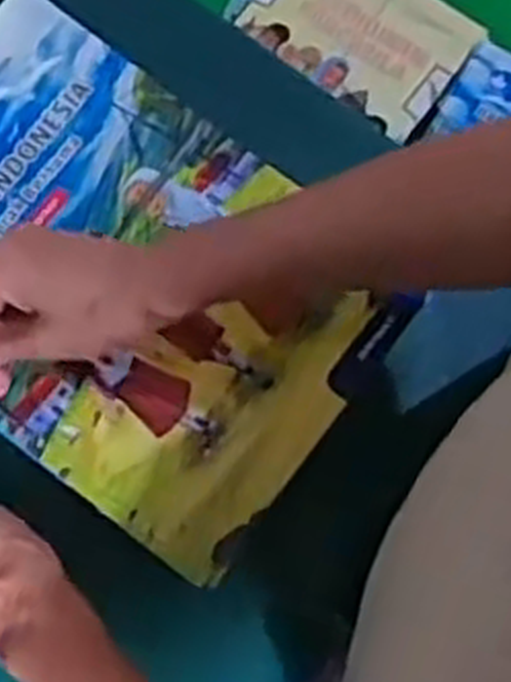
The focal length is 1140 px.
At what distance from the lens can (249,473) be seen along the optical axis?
1.977 feet

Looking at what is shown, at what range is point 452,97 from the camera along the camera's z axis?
1135 millimetres

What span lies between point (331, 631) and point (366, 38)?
70.4 centimetres

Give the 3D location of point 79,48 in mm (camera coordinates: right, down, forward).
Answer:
(-101, -166, 653)

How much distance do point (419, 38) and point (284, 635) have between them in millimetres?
716

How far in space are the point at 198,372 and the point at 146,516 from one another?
0.082 metres

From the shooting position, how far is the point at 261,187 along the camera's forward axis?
2.119ft

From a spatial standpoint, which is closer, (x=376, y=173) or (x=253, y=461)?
(x=376, y=173)

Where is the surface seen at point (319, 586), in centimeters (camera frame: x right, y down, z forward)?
(3.5, 13.6, 63.3)

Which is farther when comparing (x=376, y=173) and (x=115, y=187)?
(x=115, y=187)

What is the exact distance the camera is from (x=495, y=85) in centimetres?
113.2

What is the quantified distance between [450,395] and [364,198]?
169mm

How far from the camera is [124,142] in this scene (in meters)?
0.644

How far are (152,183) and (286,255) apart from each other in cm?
14.2

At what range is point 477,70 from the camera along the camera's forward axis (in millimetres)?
1131

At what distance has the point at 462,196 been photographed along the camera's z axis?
1.656 ft

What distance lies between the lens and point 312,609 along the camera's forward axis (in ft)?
2.072

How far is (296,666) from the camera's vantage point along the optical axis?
2.040 ft

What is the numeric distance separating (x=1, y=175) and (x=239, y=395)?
182 millimetres

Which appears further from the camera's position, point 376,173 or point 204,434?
point 204,434

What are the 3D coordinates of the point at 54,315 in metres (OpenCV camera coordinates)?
(-0.096, -0.012, 0.540)
